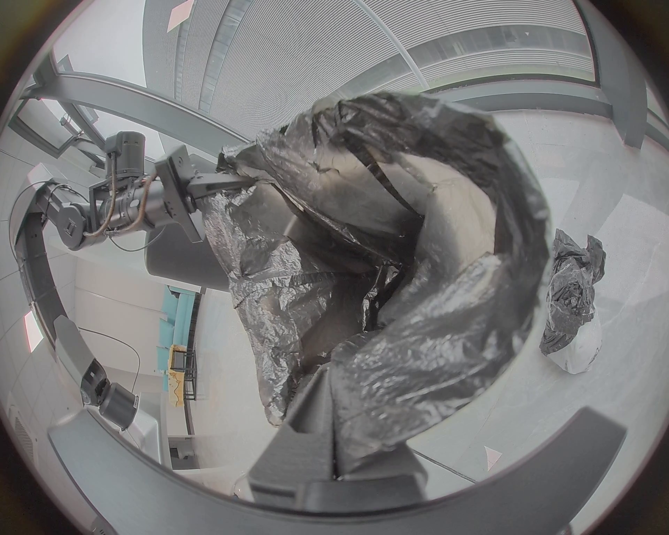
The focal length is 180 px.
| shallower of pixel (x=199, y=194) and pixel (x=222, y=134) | pixel (x=199, y=194) |
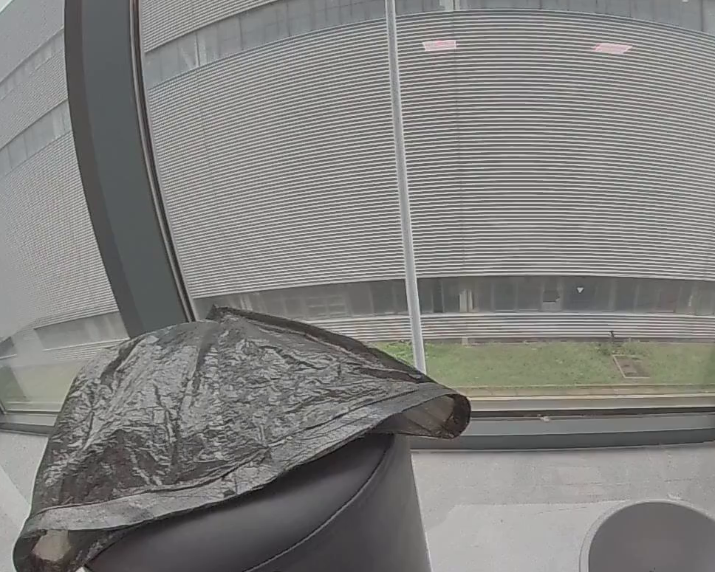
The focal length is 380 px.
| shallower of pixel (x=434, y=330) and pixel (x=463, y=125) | pixel (x=463, y=125) |
